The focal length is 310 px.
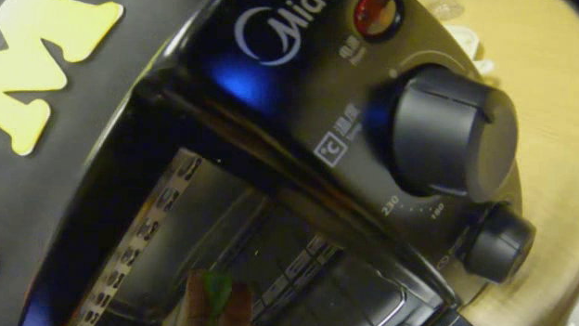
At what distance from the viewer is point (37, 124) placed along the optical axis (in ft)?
1.189

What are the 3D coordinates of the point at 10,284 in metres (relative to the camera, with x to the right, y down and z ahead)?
(-0.556, 0.262, 0.351)

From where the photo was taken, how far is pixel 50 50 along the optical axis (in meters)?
0.356

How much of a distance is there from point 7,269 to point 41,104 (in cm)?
38.8

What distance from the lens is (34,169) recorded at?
0.365 meters

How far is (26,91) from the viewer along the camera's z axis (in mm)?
348

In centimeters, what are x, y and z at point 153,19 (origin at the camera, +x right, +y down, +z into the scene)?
(-19.8, -28.8, 40.8)

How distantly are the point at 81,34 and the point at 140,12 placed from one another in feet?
0.361

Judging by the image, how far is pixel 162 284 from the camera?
1.305 ft

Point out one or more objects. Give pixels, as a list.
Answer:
- sandwich [213,312]

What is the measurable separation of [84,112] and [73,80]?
2.80 inches

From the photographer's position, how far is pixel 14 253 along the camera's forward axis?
0.354m

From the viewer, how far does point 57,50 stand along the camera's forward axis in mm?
362

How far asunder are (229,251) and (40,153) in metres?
0.382

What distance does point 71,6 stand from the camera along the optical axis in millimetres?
353
